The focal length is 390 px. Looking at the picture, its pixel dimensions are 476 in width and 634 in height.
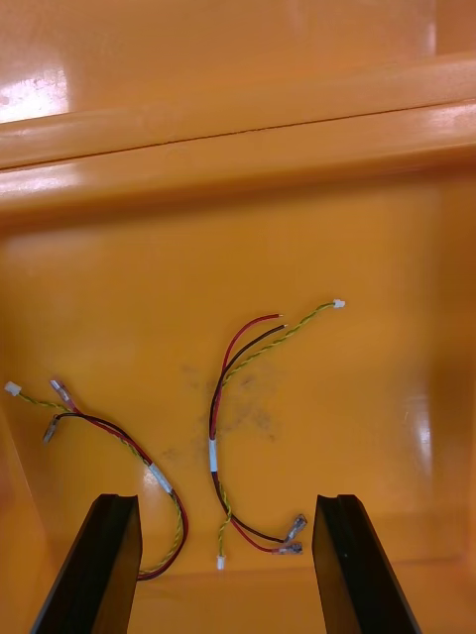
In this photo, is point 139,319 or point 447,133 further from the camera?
point 139,319

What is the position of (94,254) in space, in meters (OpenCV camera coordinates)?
(-0.075, -0.035, 0.219)

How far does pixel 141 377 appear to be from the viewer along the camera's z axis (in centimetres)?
24.0

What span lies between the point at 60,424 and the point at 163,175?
183 mm

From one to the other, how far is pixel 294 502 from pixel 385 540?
0.243ft

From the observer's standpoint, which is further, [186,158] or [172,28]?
[172,28]

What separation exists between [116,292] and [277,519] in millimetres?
189

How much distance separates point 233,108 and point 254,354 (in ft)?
0.445

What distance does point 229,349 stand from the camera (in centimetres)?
23.3

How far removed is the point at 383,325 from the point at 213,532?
185 millimetres

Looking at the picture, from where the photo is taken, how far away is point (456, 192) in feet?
0.671

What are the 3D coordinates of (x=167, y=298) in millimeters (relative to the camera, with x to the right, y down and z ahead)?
(-36, -10, 225)

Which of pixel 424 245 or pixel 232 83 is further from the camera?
pixel 424 245

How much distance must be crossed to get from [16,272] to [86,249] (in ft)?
0.147

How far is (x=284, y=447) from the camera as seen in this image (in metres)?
0.253

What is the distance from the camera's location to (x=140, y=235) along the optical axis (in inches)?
8.46

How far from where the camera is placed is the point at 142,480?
0.264 meters

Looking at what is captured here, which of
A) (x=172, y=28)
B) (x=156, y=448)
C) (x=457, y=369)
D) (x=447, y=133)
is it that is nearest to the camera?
(x=447, y=133)

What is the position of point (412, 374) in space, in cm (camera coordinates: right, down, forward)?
(11.0, 3.5, 23.5)

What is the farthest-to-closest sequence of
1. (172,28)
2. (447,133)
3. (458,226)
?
(458,226) → (172,28) → (447,133)

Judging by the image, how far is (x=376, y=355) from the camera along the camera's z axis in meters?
0.232

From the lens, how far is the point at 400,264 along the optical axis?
0.216m

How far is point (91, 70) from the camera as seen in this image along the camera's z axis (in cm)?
19.1
